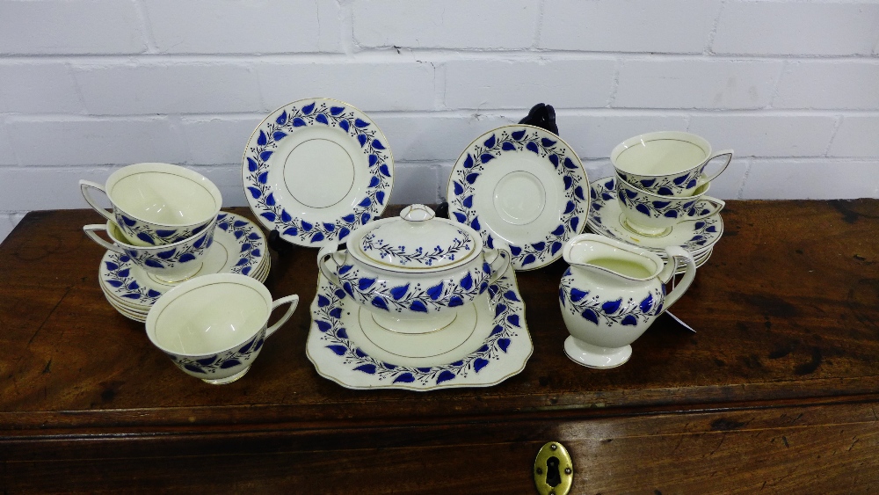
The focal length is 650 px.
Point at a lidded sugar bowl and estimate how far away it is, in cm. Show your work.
Pixel: (412, 268)
Edges: (321, 270), (507, 266)
Apparent size = sqrt((507 - 321)^2 + (270 - 266)^2) = 186 px
Actual size: about 16.2 cm
Depth = focal length * actual size / apparent size = 650 * 16.2 / 186 = 56.6 cm
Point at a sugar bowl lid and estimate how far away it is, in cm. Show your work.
Pixel: (418, 241)
Edges: (357, 241), (481, 241)
Apparent size = 481 - 357 = 124 px
Actual size: about 10.9 cm
Depth = focal length * actual size / apparent size = 650 * 10.9 / 124 = 57.1 cm
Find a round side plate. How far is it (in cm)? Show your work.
Pixel: (316, 171)
Edges: (244, 187), (392, 156)
Apparent size = sqrt((392 - 244)^2 + (187 - 156)^2) = 151 px
Actual size: about 16.6 cm
Depth = focal length * actual size / apparent size = 650 * 16.6 / 151 = 71.5 cm
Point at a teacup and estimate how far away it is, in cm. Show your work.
Pixel: (214, 324)
Edges: (149, 338), (297, 303)
Apparent size = sqrt((297 - 149)^2 + (338 - 303)^2) = 152 px
Actual size: about 13.8 cm
Depth = focal length * actual size / apparent size = 650 * 13.8 / 152 = 59.0 cm
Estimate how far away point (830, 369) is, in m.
0.59
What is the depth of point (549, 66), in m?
0.77
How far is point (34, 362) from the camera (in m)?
0.57
